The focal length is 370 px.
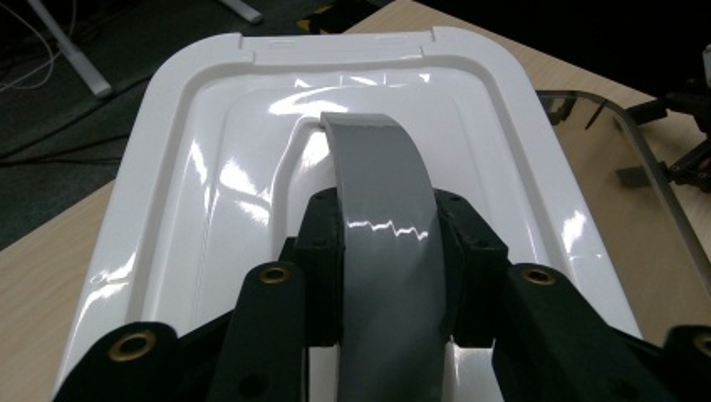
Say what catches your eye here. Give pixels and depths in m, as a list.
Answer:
- white lid [210,193]: 0.149 m

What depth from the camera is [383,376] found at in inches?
3.04

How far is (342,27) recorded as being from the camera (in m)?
1.694

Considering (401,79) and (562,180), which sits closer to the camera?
(562,180)

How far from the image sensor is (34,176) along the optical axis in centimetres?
125.3

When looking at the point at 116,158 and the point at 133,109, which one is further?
the point at 133,109

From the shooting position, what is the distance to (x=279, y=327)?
0.057 m

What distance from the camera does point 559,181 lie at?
0.131 metres

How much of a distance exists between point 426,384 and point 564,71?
0.538 m

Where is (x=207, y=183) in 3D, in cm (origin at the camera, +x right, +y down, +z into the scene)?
(-6.2, -0.8, 15.2)

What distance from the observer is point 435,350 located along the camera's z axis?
79 mm

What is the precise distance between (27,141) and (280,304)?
179.3 centimetres

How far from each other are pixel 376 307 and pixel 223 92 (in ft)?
0.459

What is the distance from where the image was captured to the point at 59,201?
1185mm

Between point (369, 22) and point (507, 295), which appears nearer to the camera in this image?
point (507, 295)

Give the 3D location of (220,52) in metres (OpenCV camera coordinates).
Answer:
(-0.066, -0.073, 0.177)

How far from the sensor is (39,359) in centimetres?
30.6

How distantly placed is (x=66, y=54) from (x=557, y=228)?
2085 millimetres
